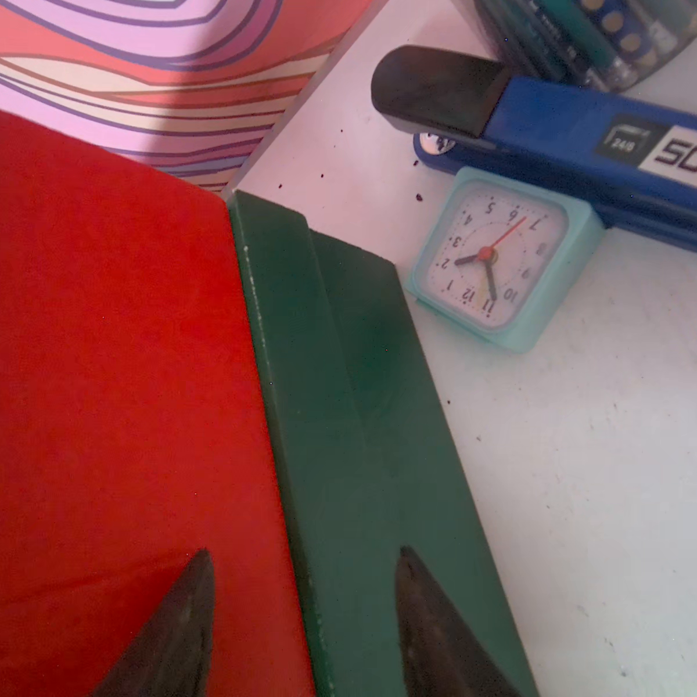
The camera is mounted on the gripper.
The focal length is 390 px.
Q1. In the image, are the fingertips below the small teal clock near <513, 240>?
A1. Yes.

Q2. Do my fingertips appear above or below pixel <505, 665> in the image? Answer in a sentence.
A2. In the image, the fingertips are above pixel <505, 665>.

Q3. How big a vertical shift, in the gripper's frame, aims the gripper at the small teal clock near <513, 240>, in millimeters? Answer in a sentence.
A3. From the hand camera's perspective, the small teal clock near <513, 240> is offset from the gripper centerline by 53 millimeters up.

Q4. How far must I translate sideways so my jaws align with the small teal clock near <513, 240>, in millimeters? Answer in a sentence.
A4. Seen from the wrist camera, the small teal clock near <513, 240> is offset from the fingertips by 85 millimeters to the right.

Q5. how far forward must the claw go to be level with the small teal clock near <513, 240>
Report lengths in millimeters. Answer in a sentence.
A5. The along-axis distance from the fingertips to the small teal clock near <513, 240> works out to 104 millimeters.

